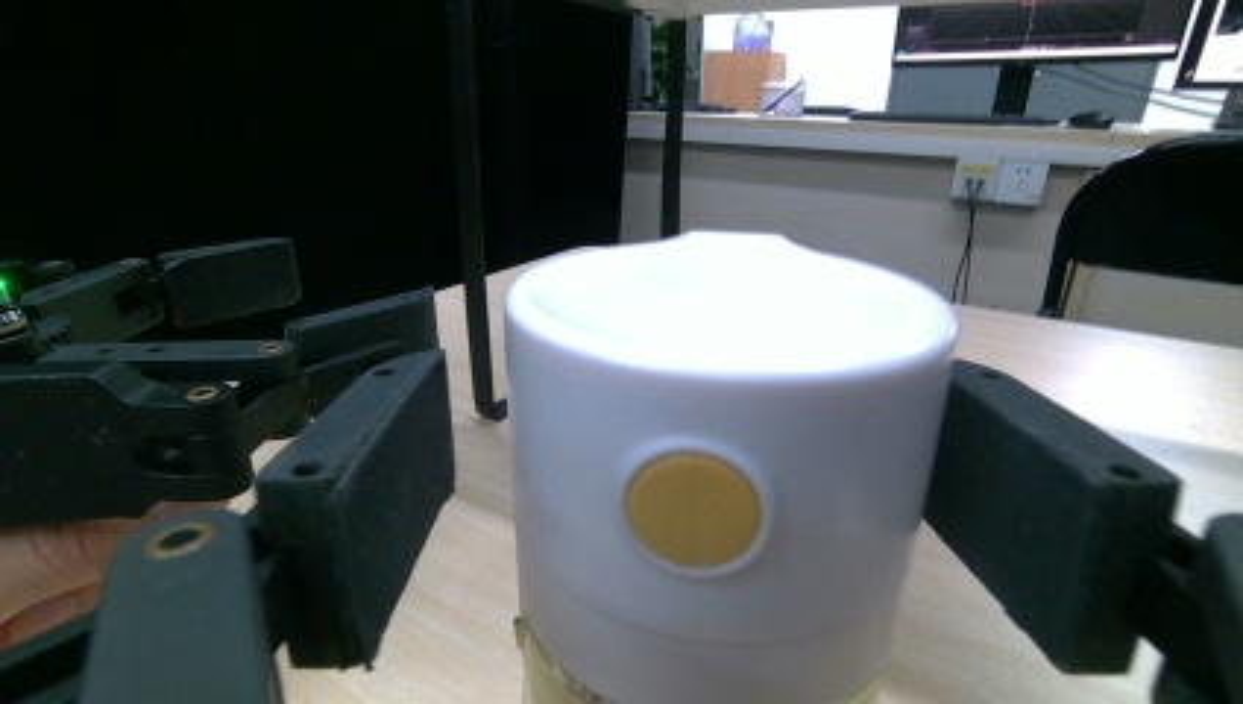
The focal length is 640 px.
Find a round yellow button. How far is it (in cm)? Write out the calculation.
Location: (693, 500)
Endpoints: (628, 511), (760, 511)
Size in pixels = 760 − 628 = 132 px
Physical size ≈ 1.4 cm
Distance = focal length × physical size / size in pixels = 640 × 1.4 / 132 = 6.8 cm
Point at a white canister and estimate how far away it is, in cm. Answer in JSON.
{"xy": [731, 359], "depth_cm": 6.4}
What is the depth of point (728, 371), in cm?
6.3
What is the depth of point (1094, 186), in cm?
75.0
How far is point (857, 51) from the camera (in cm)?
411.1
